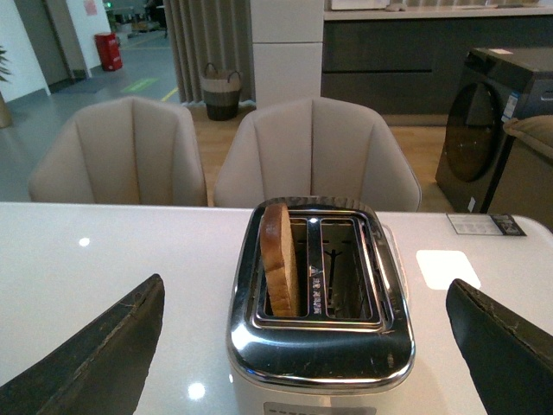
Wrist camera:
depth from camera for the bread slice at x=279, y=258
29.7 cm

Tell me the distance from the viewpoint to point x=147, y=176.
97.8 cm

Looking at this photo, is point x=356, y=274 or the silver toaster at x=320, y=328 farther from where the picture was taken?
point x=356, y=274

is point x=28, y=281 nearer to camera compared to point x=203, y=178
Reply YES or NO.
YES

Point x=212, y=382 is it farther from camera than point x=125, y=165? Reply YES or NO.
NO

